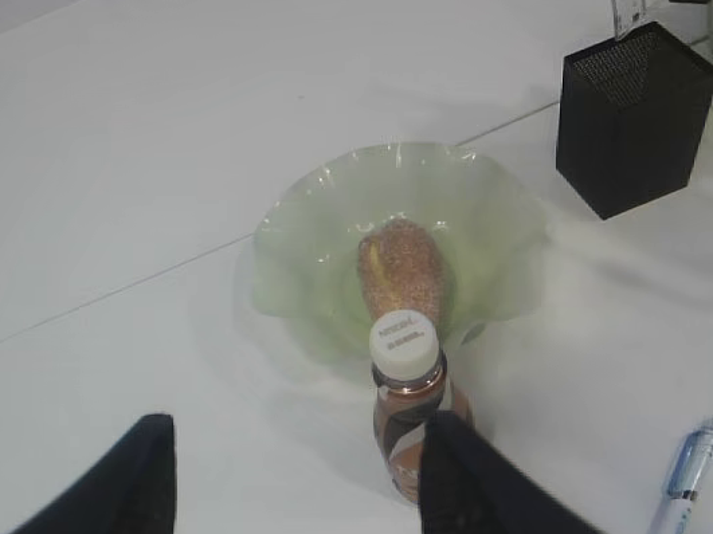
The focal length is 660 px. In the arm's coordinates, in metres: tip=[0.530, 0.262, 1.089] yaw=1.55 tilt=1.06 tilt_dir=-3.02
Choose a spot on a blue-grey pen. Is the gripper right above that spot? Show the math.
Blue-grey pen: at (678, 511)
Where the gripper would land: below the picture
Gap right in the picture ≈ 0.151 m
Gap up in the picture ≈ 0.088 m
Picture right, in the arm's axes = (cos(yaw), sin(yaw)) = (cos(1.55), sin(1.55)) = (0.021, 1.000)
Picture up, in the arm's axes = (-sin(yaw), cos(yaw)) = (-1.000, 0.021)
Move = gap right × picture right + gap up × picture up = 0.151 × (0.021, 1.000) + 0.088 × (-1.000, 0.021) = (-0.085, 0.153) m
New position = tip + move = (0.530, 0.262) + (-0.085, 0.153) = (0.445, 0.415) m
Length of the move = √((-0.085)² + 0.153²) = 0.175 m
Lined up (within 0.02 m)? 0.175 ≥ 0.02, so no
